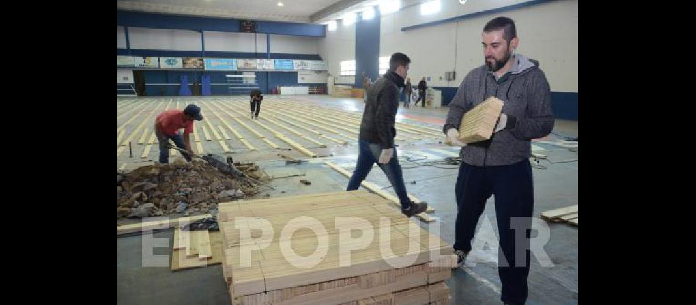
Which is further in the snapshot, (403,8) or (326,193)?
(403,8)

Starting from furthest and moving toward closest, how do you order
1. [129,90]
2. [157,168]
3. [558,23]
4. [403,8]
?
[129,90] > [403,8] > [558,23] > [157,168]

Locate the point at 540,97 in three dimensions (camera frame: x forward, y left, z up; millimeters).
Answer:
(2562, -1221, 351)

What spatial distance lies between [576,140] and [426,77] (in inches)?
517

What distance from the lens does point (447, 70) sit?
21.3 metres

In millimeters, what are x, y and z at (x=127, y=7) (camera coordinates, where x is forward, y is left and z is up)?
(29312, 16016, 10596)

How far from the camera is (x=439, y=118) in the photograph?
53.7ft

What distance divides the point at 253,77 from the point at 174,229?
33.0 metres

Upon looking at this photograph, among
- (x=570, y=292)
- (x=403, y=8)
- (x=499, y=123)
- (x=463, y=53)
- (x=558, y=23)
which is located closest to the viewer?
(x=499, y=123)

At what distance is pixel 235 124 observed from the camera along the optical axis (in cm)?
1378

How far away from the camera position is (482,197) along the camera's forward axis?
2979mm

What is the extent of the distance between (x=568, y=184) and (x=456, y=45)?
15.5m

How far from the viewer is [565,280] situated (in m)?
3.31

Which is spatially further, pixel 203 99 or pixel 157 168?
pixel 203 99

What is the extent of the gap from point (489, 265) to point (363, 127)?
1887 mm

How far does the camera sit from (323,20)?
33219 millimetres

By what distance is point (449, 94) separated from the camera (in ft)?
70.2

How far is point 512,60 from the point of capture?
2674 millimetres

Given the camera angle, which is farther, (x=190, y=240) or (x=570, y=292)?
(x=190, y=240)

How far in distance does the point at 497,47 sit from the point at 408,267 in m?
1.51

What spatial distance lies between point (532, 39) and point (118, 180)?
51.9 feet

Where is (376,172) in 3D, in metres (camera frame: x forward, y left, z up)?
(7.07, -0.50, -0.35)

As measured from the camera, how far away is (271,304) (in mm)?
2029
